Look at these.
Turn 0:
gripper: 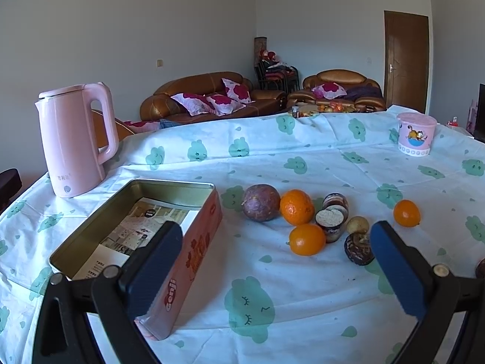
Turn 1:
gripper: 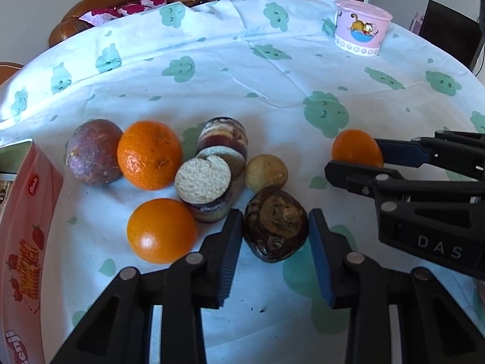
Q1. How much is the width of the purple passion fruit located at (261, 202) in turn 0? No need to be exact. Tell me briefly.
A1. 47mm, roughly.

